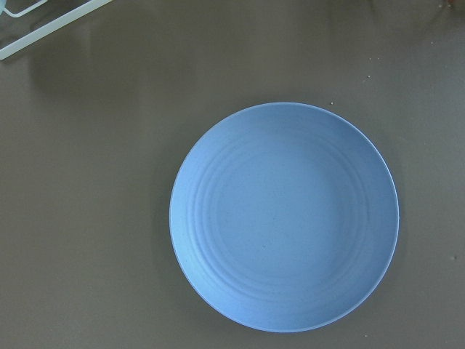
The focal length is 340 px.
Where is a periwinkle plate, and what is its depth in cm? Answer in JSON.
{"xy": [282, 219], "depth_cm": 35.7}
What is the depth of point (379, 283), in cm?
35.8
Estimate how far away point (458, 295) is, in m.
0.356
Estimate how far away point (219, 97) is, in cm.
36.5
